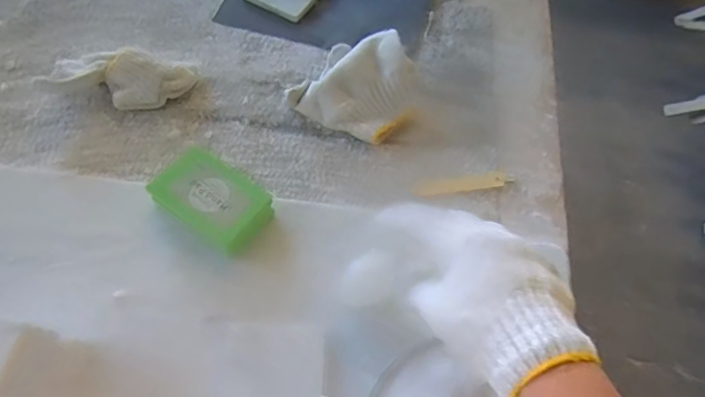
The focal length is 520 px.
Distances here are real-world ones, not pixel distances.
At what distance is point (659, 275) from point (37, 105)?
1500 mm

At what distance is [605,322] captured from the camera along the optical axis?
1.545 m

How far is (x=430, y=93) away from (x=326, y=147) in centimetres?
12.4

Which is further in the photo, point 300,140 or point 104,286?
point 300,140

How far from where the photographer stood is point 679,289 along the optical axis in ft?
4.538

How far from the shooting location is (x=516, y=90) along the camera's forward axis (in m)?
0.559

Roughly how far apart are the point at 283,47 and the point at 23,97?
269 mm

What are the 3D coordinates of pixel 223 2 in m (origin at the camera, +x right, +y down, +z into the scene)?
(-0.149, -0.227, 0.606)

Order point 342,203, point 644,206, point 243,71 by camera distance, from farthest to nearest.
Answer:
point 644,206 > point 243,71 > point 342,203

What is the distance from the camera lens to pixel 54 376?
368 millimetres

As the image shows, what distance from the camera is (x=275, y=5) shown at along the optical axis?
0.597 meters

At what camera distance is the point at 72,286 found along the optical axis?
0.432 meters

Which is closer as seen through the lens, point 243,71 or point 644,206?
point 243,71

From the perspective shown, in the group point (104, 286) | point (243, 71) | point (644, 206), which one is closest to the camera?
point (104, 286)

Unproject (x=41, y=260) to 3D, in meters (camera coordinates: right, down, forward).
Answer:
(-0.264, 0.052, 0.443)

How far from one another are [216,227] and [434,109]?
25.1cm

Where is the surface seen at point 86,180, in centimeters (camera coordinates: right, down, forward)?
(-24.8, -1.7, 48.8)

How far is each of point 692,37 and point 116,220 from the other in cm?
171.3

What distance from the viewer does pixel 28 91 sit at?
532 millimetres

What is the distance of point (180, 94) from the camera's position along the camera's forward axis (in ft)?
1.750

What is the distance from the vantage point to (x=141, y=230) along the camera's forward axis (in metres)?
0.460

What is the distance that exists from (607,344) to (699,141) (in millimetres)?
623

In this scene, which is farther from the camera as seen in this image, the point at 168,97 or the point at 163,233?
the point at 168,97
